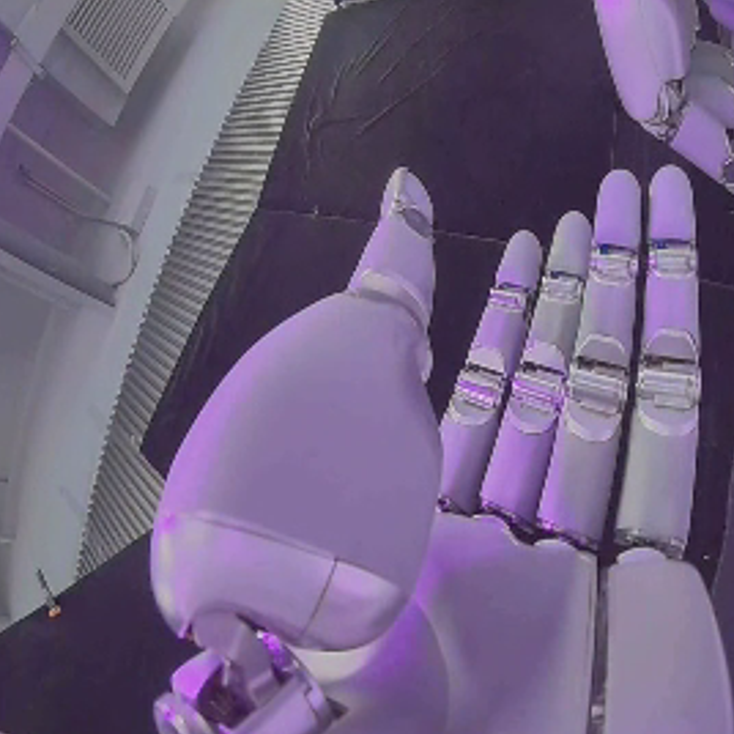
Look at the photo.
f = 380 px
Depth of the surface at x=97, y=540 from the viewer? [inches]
approximately 50.4 inches
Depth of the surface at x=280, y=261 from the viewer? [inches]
approximately 39.5 inches
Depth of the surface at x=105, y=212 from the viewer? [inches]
approximately 64.1 inches
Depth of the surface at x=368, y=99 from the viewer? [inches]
approximately 38.2 inches
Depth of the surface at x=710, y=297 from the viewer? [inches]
approximately 19.3 inches
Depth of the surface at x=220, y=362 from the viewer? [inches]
approximately 39.2 inches
